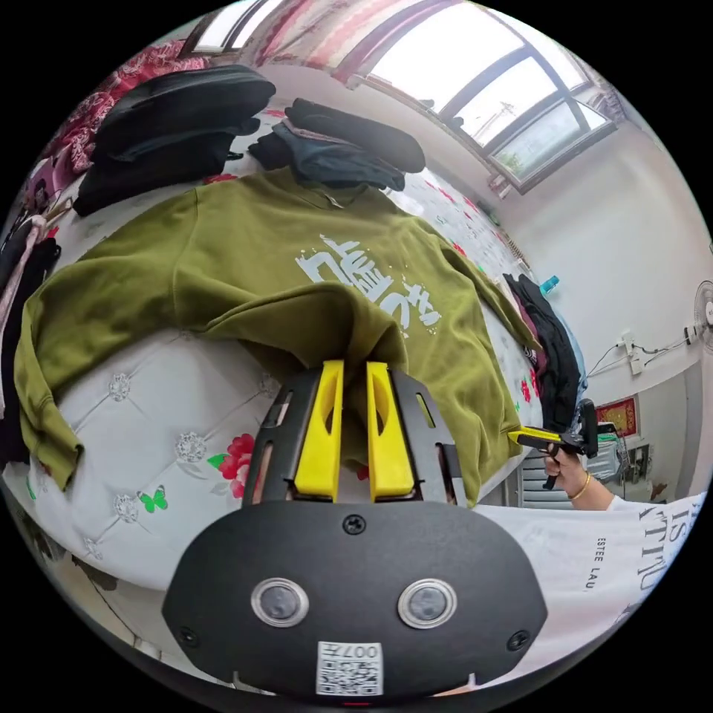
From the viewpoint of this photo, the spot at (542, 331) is 71.7 cm away.
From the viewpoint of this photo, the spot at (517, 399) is 53.4 cm away.
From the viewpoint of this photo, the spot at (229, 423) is 20.8 cm away.
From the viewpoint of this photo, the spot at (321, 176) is 34.4 cm away.
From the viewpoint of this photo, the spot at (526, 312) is 82.6 cm away.
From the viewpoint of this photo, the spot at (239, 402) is 21.8 cm away.
